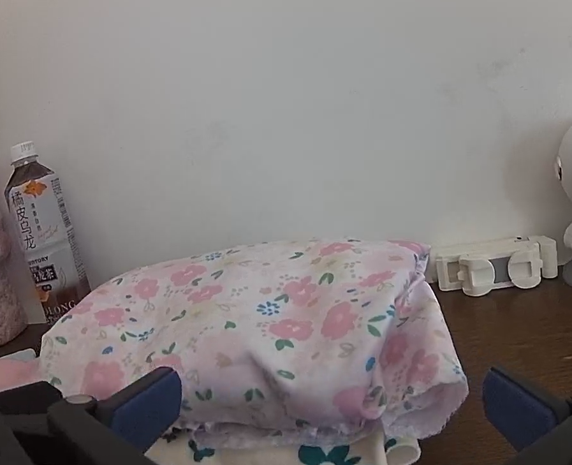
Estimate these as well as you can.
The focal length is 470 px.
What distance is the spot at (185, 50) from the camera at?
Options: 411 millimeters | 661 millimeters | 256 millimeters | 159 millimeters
411 millimeters
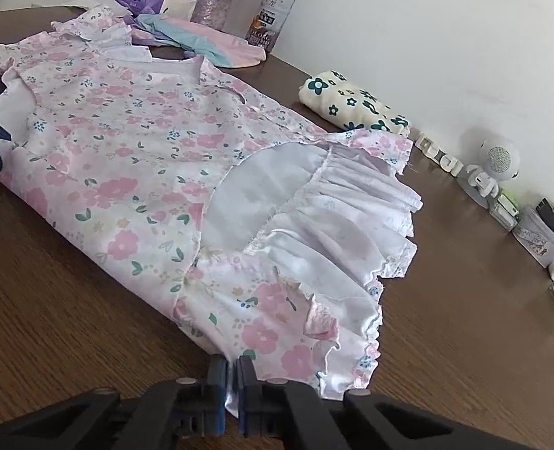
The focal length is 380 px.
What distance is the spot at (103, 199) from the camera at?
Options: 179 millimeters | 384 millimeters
179 millimeters
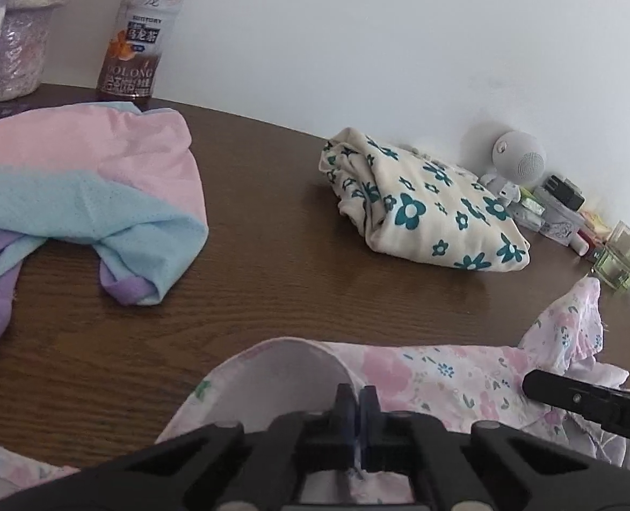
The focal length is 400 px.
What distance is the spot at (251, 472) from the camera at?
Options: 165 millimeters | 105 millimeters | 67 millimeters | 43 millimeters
67 millimeters
